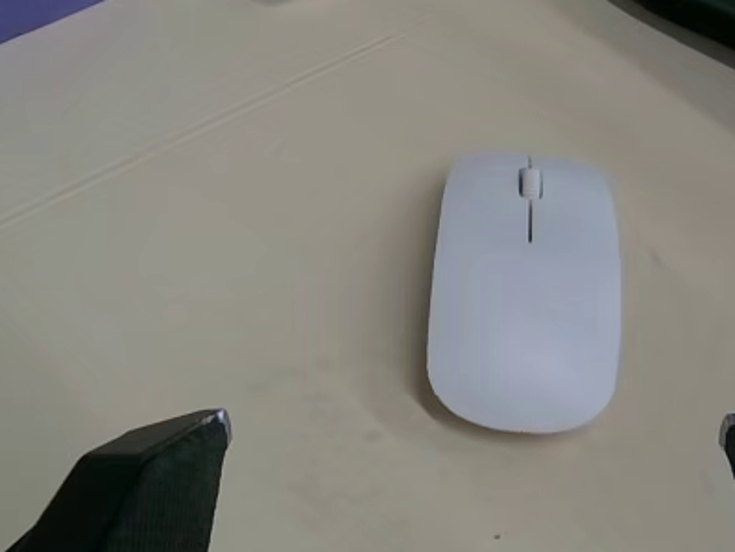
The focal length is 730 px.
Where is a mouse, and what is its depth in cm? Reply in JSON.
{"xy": [527, 290], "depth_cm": 22.3}
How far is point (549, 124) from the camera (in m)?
0.293
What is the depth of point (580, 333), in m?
0.216
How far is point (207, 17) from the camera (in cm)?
33.9
